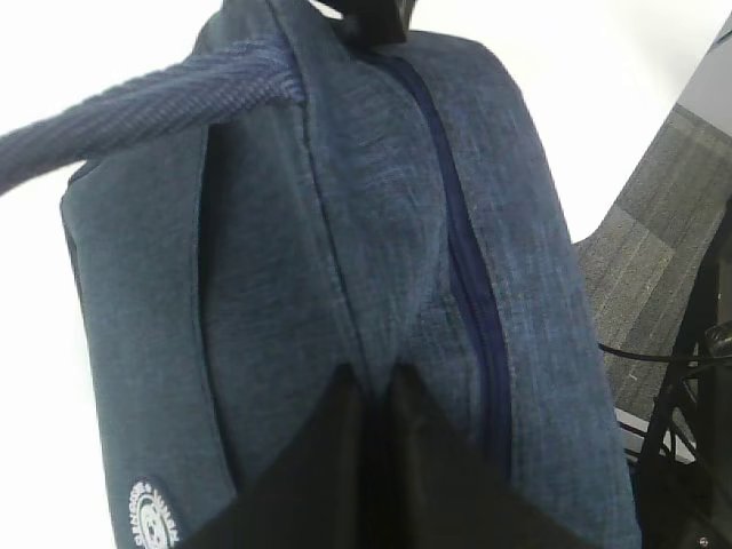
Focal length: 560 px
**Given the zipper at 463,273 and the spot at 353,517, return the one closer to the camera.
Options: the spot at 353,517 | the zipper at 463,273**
the spot at 353,517

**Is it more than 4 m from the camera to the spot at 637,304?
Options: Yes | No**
No

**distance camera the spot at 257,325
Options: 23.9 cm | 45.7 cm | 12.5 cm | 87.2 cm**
12.5 cm

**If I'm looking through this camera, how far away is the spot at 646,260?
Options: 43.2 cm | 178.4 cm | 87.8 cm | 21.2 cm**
178.4 cm

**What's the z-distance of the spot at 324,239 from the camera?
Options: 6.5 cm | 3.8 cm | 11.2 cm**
11.2 cm

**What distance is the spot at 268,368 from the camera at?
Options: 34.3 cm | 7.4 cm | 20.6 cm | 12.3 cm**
12.3 cm

